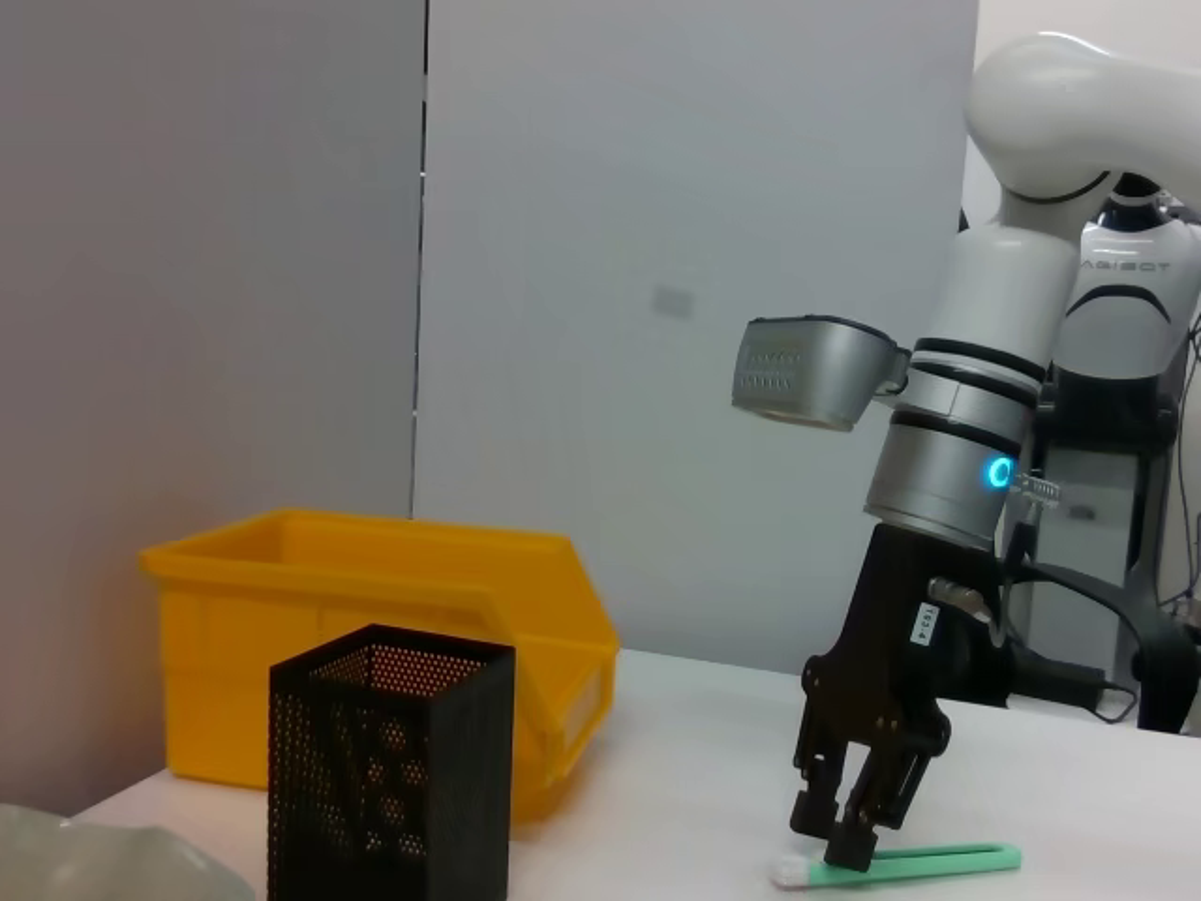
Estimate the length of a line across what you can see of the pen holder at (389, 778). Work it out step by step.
Real span ≈ 9.5 cm
Edge pixels: (271, 763), (511, 763)
Span in pixels = 511 - 271 = 240 px
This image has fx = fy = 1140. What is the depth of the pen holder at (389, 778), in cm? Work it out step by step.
Depth = focal length × real span / span in pixels = 1140 × 9.5 / 240 = 45.1 cm
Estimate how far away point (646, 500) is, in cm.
87.7
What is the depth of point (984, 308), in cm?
50.2
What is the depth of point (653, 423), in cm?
86.8
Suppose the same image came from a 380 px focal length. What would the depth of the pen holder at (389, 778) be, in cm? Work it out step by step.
Depth = focal length × real span / span in pixels = 380 × 9.5 / 240 = 15.0 cm
